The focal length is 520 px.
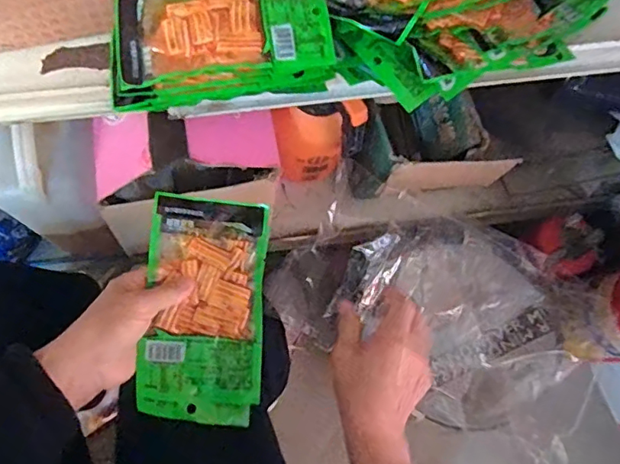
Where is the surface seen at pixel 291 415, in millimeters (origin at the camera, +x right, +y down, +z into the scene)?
(-37, 303, 887)

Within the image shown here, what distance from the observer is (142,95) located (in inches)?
15.84

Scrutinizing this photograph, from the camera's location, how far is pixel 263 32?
395 mm

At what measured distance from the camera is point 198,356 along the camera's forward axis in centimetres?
43.2

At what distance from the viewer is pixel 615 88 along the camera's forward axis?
2.535 ft

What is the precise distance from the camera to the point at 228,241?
45.4cm

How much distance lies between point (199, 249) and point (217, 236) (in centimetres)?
2.1

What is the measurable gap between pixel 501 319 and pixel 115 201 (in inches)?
21.44

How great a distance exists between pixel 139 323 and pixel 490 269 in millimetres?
528

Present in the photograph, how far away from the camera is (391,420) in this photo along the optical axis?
427 mm

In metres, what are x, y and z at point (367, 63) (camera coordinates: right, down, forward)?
(0.047, -0.146, 0.452)

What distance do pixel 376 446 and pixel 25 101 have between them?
1.341ft

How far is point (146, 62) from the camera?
0.387 m

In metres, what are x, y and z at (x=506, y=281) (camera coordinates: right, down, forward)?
(0.259, 0.065, 0.751)

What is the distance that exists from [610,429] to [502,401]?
0.348 meters

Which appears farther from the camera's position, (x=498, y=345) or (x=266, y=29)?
(x=498, y=345)

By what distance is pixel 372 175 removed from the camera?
73.3cm

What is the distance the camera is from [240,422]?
1.445 ft

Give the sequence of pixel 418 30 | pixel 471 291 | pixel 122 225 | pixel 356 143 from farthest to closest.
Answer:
pixel 471 291 > pixel 356 143 > pixel 122 225 > pixel 418 30

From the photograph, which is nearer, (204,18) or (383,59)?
(204,18)

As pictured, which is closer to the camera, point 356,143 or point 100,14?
point 100,14

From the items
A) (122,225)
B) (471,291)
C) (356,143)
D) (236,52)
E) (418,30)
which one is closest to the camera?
(236,52)

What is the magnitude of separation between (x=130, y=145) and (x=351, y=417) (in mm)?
351
